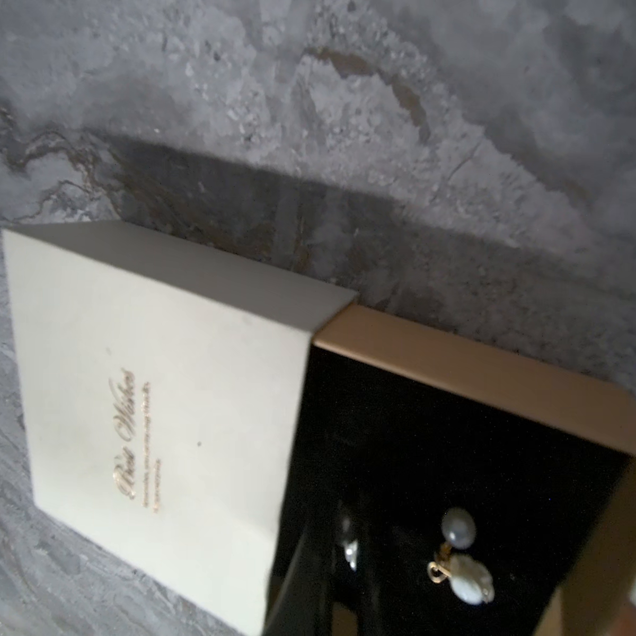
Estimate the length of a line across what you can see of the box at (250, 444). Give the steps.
Real size ~ 16.1 cm
Edge pixels: (17, 361), (634, 583)
Size in pixels = sqrt((634 - 17)**2 + (583 - 361)**2) = 656 px
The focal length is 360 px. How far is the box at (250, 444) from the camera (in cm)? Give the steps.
Distance from the camera = focal length * real size / size in pixels = 360 * 16.1 / 656 = 8.8 cm
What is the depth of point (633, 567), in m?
0.068
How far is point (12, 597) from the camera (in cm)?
22.9
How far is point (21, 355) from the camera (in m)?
0.105
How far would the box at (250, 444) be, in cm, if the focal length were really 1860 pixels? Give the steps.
Distance from the camera = focal length * real size / size in pixels = 1860 * 16.1 / 656 = 45.6 cm
